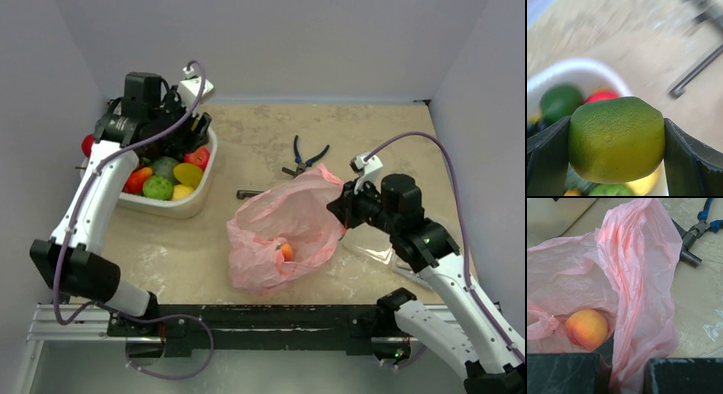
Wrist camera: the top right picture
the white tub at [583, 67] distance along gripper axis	15 centimeters
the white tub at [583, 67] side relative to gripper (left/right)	left
